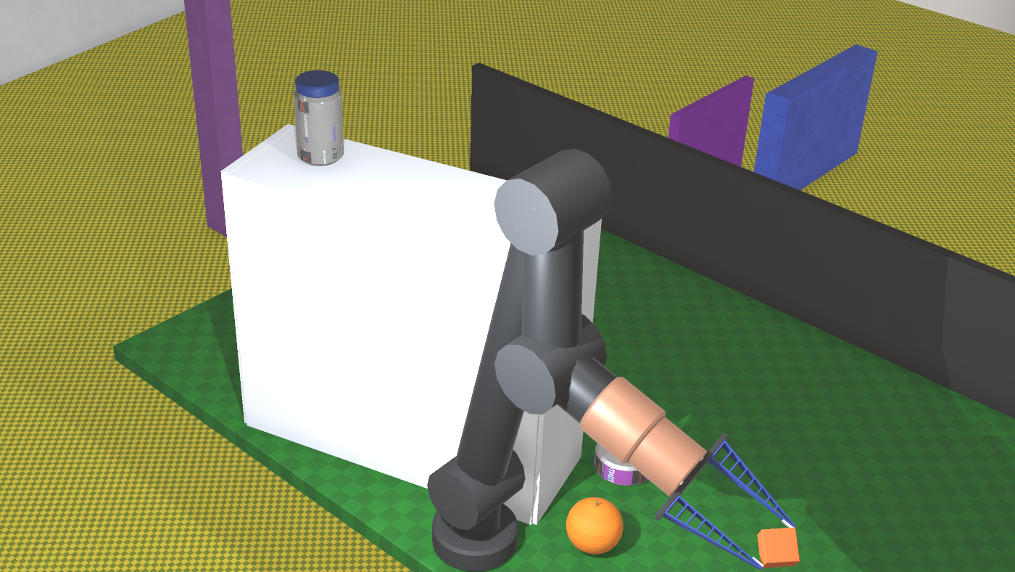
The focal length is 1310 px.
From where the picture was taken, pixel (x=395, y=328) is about six feet away.
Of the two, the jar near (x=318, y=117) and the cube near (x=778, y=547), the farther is the jar.
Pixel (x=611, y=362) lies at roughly seven feet from the camera.
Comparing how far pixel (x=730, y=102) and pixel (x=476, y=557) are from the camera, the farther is pixel (x=730, y=102).
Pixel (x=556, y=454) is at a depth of six feet.
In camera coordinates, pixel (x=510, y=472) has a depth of five feet.
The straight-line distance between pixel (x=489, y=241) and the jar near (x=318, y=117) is one foot.
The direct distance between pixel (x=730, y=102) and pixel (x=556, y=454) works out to nine feet.
